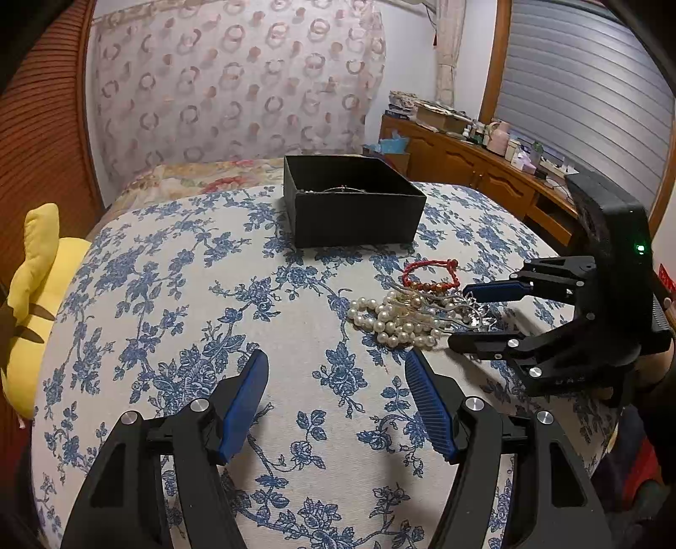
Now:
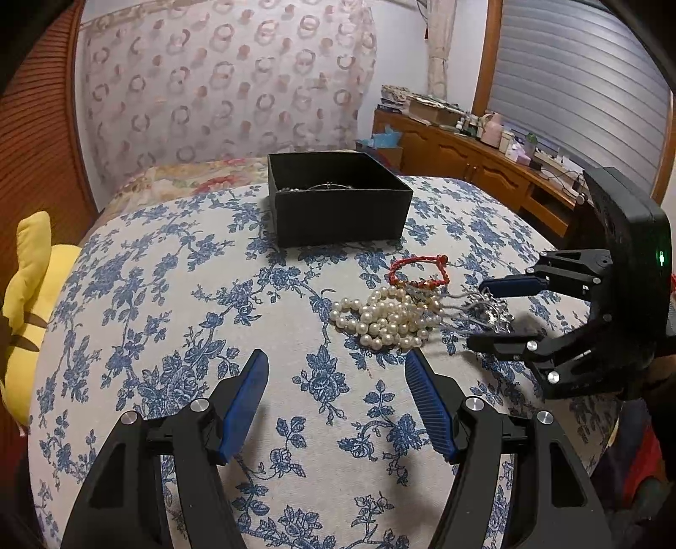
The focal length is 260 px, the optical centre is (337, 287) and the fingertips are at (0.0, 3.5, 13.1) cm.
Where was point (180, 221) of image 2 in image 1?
[194, 218]
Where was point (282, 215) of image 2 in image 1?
[299, 216]
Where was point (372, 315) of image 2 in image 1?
[389, 314]
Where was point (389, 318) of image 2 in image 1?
[404, 317]
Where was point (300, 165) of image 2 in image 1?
[313, 168]
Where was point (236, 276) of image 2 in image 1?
[254, 274]
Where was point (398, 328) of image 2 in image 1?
[413, 327]
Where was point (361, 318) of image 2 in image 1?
[377, 317]
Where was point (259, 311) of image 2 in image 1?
[278, 308]
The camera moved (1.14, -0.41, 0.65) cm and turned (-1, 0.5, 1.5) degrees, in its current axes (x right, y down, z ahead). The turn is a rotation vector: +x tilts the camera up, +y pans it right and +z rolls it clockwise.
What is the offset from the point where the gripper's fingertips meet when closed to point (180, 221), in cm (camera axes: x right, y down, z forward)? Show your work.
Same point in image 1: (194, 218)
Lens distortion: too large to triangulate
Depth ≈ 26.3 cm
Right of the camera ≈ -18.8 cm
Down from the camera ≈ -8.0 cm
Offset = (right, down, depth) − fingertips = (-18.8, -8.0, 26.3) − (0.0, 3.5, 13.1) = (-18.8, -11.5, 13.2) cm
Between the fingers? no
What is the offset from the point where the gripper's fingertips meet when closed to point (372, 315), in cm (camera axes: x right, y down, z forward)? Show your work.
Same point in image 1: (389, 314)
Lens distortion: small
With the camera's turn undone = (389, 314) rotated by (1, -0.5, -1.5) degrees = (387, 308)
Shift in x = 387 − 372 = 15 px
Pixels from centre = 387 − 337 = 50 px
Depth = (focal length × move right − pixels from centre × move ahead) / shift = (260 × 1.14 − 50 × 0.65) / 15 = (296.4 − 32.5) / 15 = 263.9 / 15 = 17.6 cm
Right of the camera = (x − centre x) × depth / focal length = (372 − 337) × 17.6 / 260 = 2.4 cm
Down from the camera = (y − centre y) × depth / focal length = (315 − 287) × 17.6 / 260 = 1.9 cm
Offset = (right, down, depth) − fingertips = (2.4, 1.9, 17.6) − (0.0, 3.5, 13.1) = (2.4, -1.6, 4.5) cm
Between the fingers? no
